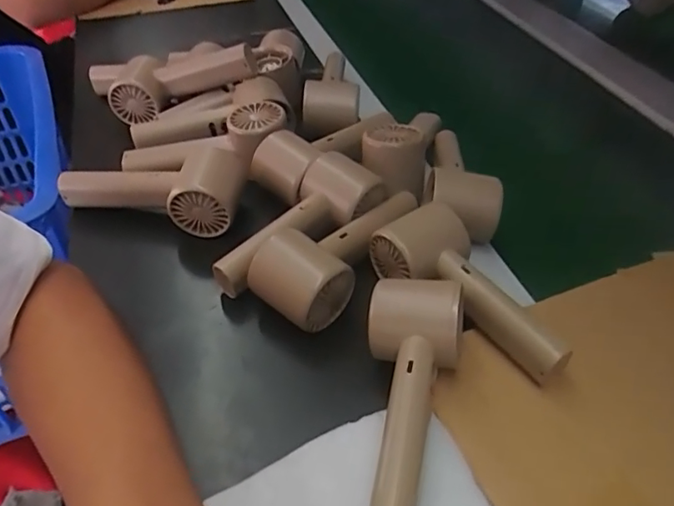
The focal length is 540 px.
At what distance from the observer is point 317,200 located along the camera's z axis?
0.438m

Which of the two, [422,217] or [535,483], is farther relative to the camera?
[422,217]

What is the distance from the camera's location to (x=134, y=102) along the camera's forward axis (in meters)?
0.562

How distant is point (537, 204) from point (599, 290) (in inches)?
49.50

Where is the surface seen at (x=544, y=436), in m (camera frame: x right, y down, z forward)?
(0.126, 0.111, 0.326)

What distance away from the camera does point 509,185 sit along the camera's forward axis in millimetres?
1621

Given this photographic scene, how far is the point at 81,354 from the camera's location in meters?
0.283

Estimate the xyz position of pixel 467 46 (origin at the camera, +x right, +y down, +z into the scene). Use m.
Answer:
(0.298, -0.472, 1.224)

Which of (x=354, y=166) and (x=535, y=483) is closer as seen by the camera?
(x=535, y=483)

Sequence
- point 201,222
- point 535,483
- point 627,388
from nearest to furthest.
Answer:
1. point 535,483
2. point 627,388
3. point 201,222

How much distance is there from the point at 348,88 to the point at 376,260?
22.4cm

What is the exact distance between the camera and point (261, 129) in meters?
0.479

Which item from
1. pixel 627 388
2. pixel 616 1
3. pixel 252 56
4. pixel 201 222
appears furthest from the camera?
pixel 616 1

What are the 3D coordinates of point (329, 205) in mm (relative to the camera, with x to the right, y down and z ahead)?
(-6, -39, 440)

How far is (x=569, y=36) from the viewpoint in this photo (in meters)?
0.861

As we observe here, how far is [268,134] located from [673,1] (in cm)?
84.2

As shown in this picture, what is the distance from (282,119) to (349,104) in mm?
91

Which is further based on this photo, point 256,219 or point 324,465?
point 256,219

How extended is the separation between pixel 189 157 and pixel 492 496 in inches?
14.73

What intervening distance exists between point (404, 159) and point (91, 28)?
57.1cm

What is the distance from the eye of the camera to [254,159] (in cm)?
48.3

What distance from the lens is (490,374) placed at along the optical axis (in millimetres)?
363

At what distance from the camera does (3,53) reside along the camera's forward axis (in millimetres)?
707
